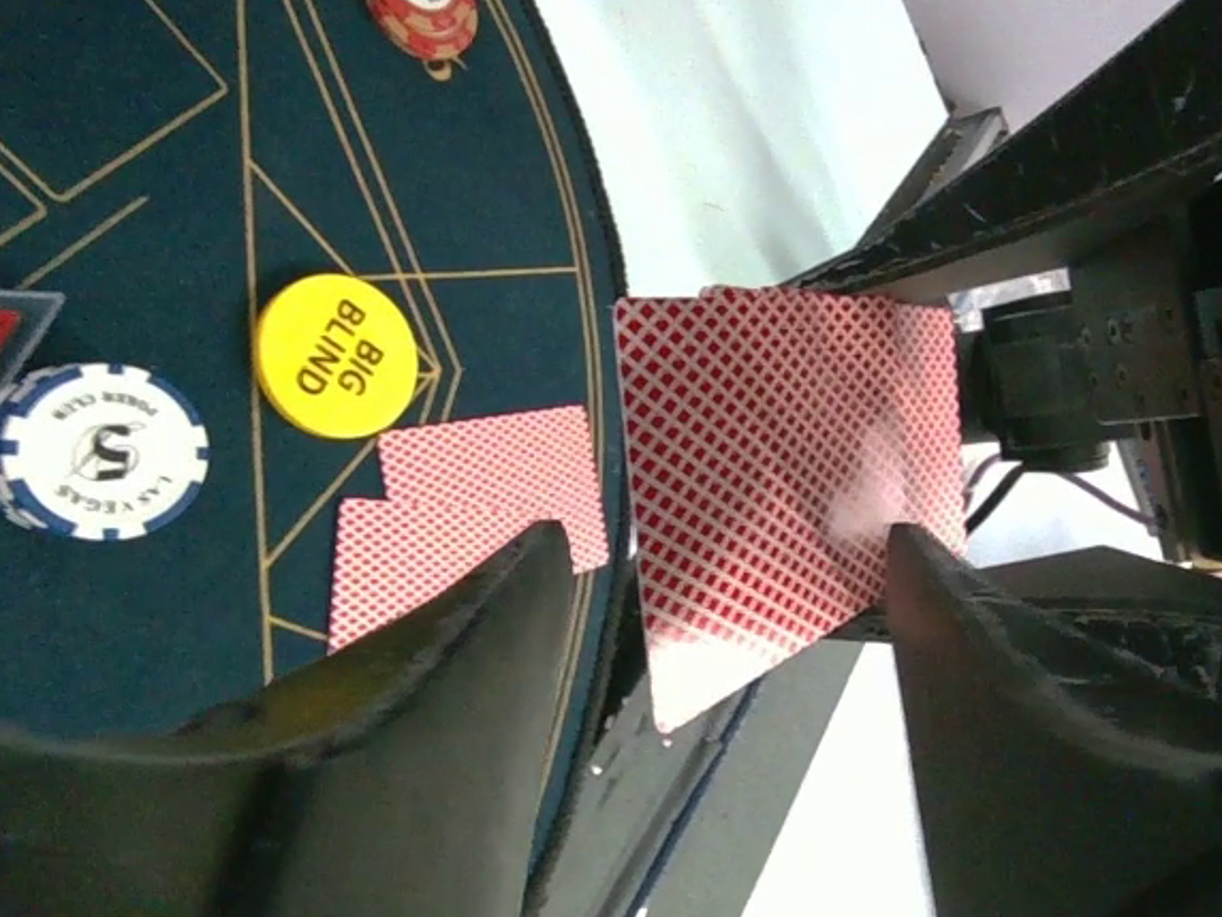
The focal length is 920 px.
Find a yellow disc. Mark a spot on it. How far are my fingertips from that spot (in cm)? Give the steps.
Where the fingertips would meet: at (719, 537), depth: about 14.9 cm
Yellow disc: at (334, 338), depth: about 27.8 cm
Forward = object depth - fingertip depth = 27.8 - 14.9 = 12.9 cm
Right of the fingertips: about -11.9 cm
Down from the fingertips: about -4.5 cm
Straight-line distance = sqrt(forward^2 + right^2 + down^2) = sqrt(12.9^2 + (-11.9)^2 + (-4.5)^2) = 18.1 cm
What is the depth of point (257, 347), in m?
0.26
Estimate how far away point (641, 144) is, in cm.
40.5
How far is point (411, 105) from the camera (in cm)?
31.3
